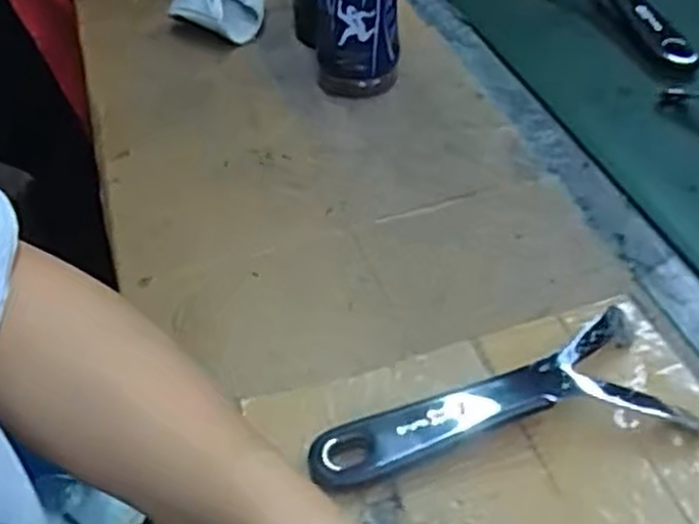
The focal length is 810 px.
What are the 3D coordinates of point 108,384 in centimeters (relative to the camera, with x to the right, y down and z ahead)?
(-9.7, 4.9, 32.4)

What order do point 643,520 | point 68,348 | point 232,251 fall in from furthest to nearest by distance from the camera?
1. point 232,251
2. point 643,520
3. point 68,348

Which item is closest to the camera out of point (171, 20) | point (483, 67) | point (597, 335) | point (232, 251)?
point (597, 335)

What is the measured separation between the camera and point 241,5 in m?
0.767

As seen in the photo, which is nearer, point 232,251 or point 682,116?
point 232,251

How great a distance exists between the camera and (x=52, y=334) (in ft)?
1.099

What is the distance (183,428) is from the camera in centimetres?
31.6

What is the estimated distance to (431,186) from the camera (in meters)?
0.591

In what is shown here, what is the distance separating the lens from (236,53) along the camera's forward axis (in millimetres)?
740

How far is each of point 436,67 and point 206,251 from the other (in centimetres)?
27.6

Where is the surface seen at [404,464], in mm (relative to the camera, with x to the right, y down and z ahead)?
(29, 105, 421)

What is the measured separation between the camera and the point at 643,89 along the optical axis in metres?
0.640

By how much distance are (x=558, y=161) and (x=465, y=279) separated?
0.141m

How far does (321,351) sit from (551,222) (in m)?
0.185

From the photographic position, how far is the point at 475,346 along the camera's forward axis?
47.8 cm

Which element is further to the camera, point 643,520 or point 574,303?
point 574,303

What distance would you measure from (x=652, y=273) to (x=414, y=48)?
32.7 centimetres

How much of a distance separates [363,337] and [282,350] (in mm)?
50

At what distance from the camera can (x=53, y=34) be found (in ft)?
2.896

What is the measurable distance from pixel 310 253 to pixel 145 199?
14.6 centimetres

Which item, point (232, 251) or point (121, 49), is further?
point (121, 49)

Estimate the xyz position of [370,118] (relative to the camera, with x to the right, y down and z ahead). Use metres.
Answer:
(0.017, -0.116, 0.659)

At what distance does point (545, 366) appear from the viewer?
0.441 meters
